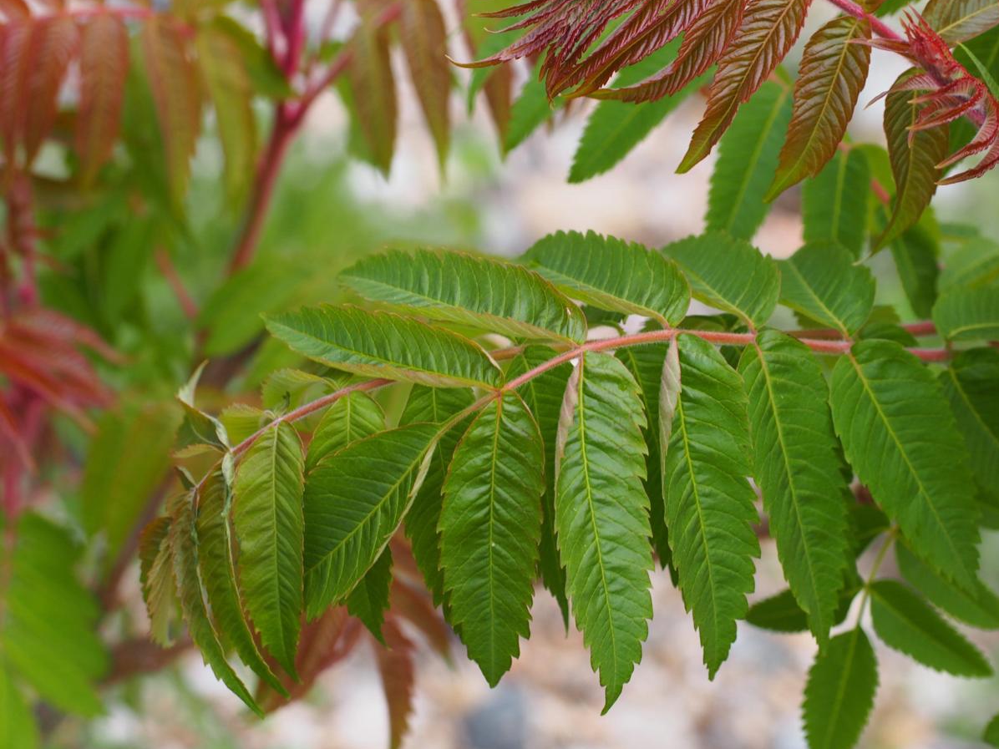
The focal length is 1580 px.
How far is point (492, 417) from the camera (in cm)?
33.1
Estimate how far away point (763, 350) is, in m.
0.36
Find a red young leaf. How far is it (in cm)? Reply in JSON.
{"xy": [748, 61], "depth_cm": 32.1}
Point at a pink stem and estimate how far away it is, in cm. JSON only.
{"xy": [576, 351], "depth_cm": 34.2}
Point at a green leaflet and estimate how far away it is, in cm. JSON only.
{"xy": [605, 517], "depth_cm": 32.6}
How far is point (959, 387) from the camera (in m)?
0.39
